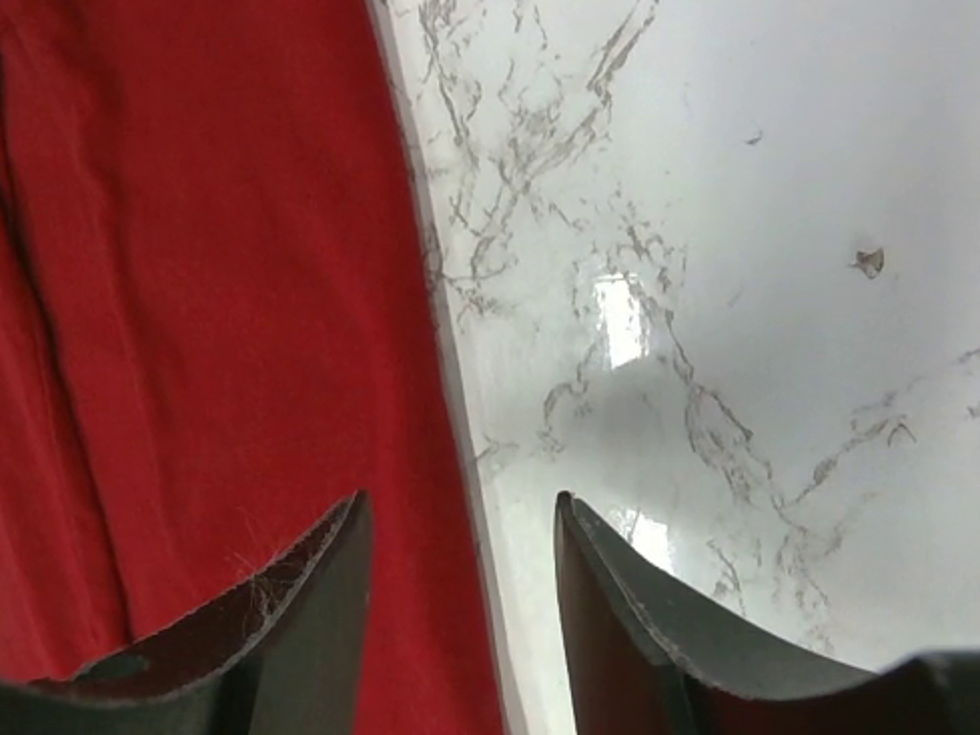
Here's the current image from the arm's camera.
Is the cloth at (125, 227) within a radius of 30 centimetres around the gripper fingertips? yes
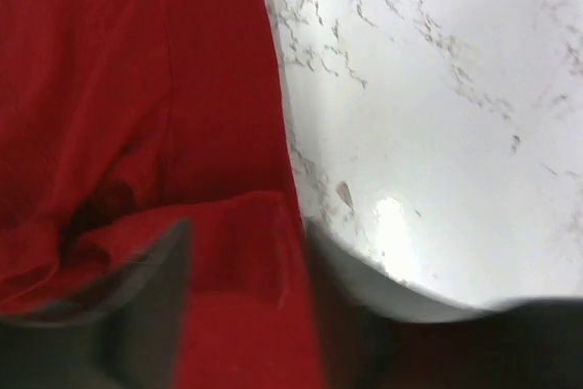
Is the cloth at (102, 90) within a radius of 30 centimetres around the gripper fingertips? yes
